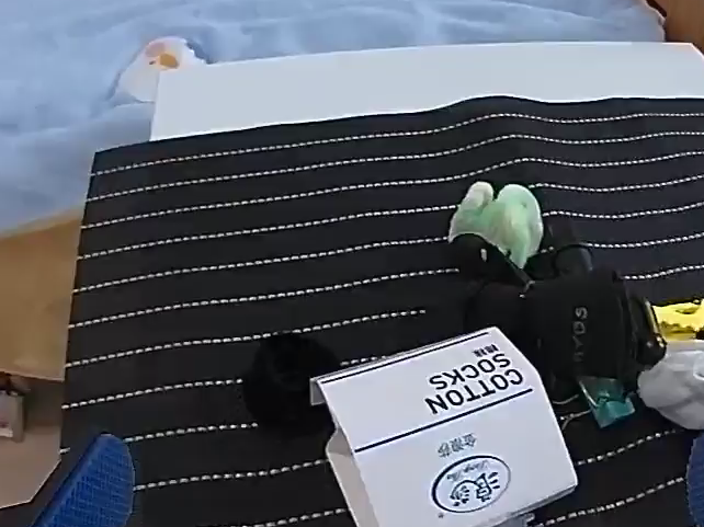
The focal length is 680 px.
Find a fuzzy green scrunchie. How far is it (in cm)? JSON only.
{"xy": [498, 216], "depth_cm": 28.0}
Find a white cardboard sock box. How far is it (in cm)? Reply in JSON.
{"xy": [449, 440], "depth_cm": 19.4}
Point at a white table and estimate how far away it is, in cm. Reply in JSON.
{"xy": [405, 73], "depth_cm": 40.8}
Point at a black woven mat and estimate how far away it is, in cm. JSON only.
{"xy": [295, 210], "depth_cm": 31.6}
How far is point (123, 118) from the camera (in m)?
0.46
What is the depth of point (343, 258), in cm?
29.7
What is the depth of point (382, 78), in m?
0.40
